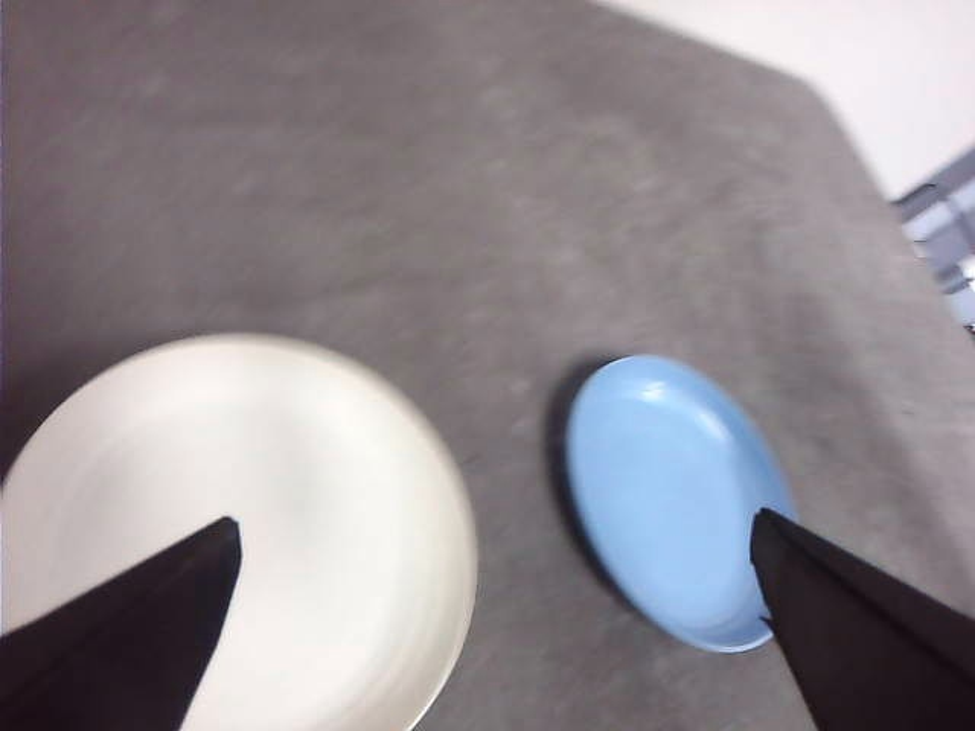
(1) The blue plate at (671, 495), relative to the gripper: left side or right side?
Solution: right
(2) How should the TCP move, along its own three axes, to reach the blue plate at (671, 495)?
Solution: 0.117 meters right, then 0.179 meters down, then 0.310 meters forward
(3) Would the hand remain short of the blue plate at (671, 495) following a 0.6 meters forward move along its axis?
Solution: no
